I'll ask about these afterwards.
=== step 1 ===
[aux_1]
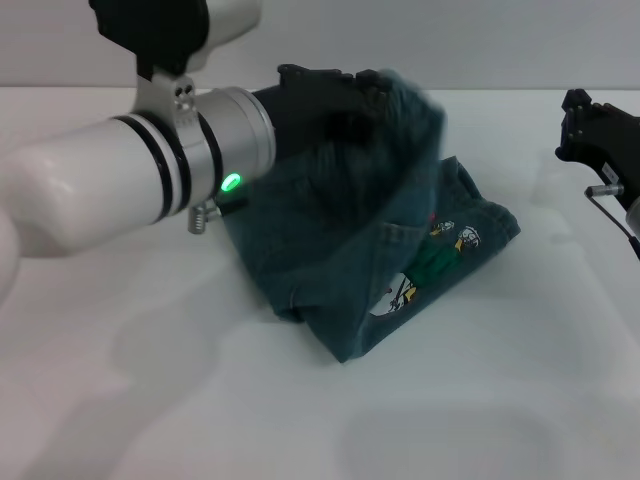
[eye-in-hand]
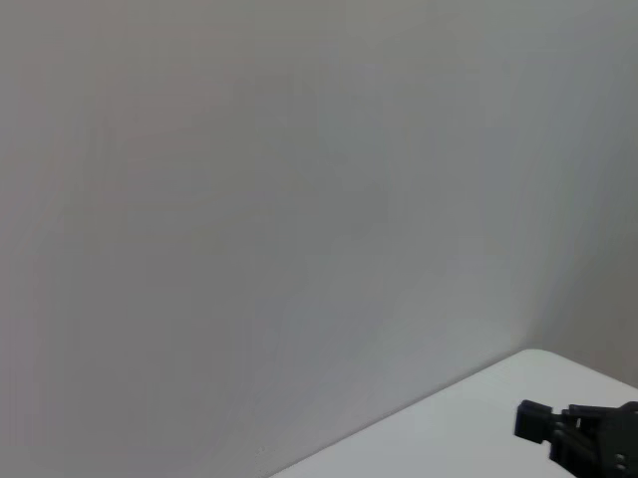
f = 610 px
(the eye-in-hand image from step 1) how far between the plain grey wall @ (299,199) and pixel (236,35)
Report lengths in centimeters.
Around 11.4cm
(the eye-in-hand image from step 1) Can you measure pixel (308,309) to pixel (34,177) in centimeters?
Around 21.1cm
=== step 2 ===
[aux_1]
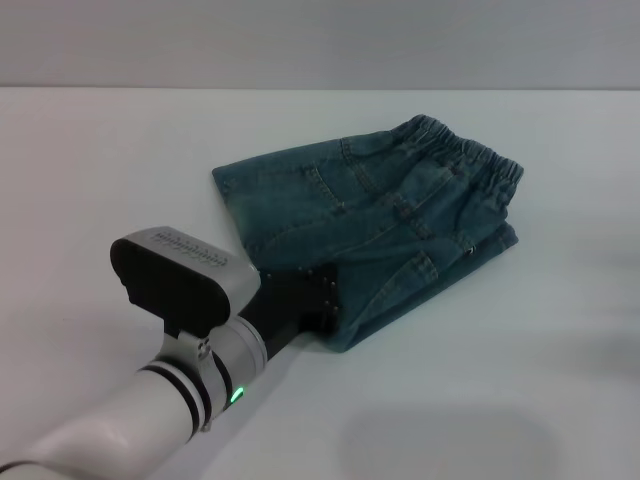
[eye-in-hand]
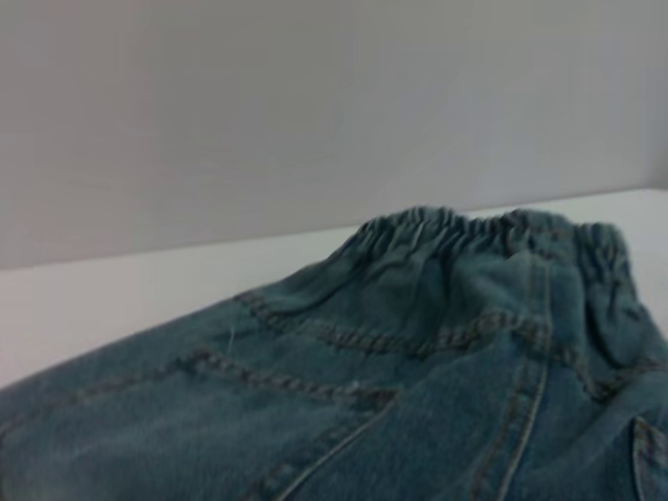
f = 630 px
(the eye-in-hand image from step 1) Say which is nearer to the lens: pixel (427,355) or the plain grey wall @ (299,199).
The plain grey wall @ (299,199)
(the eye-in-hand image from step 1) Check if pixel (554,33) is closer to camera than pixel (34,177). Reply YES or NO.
NO
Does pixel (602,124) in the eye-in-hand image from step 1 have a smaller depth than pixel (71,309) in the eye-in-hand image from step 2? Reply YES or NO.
NO
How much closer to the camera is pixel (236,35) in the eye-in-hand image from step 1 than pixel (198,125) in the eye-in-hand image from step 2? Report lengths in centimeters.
6.1cm
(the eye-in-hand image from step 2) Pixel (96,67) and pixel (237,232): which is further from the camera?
Pixel (237,232)
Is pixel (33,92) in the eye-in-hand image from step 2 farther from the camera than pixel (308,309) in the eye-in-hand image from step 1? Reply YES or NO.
NO
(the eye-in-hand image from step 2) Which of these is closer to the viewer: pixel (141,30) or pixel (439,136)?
Pixel (141,30)
